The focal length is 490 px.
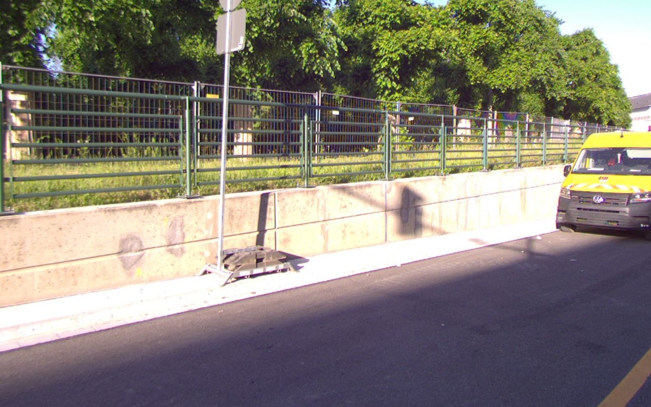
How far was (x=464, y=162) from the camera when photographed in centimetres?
1305

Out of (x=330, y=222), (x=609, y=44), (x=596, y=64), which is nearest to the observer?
(x=330, y=222)

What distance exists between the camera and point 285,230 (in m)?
6.92

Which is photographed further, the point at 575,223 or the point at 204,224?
the point at 575,223

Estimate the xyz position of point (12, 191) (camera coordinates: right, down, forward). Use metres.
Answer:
(-3.66, -0.13, 5.59)

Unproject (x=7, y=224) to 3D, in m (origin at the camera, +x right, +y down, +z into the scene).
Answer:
(-2.98, 0.19, 4.50)

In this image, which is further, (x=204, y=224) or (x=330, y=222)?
(x=330, y=222)

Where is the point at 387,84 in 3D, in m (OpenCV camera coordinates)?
(2.59, -4.84, 20.33)

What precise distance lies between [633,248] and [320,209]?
627 centimetres

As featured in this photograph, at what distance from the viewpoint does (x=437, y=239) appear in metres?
9.14

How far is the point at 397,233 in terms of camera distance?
29.1 feet

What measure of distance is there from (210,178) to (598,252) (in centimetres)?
691

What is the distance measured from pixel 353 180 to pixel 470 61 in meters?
17.7

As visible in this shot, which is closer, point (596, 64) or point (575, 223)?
point (575, 223)

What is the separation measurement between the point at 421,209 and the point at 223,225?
4.60m

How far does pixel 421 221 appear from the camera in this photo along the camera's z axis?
9.35 metres

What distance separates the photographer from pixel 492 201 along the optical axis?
1150 centimetres

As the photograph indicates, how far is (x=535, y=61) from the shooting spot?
82.5ft

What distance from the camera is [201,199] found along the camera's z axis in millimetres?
5926

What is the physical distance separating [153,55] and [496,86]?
66.8 ft

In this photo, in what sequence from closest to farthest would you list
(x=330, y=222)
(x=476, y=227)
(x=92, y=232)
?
(x=92, y=232) < (x=330, y=222) < (x=476, y=227)

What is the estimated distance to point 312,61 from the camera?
15.0 m

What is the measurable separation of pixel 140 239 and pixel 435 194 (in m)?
6.00
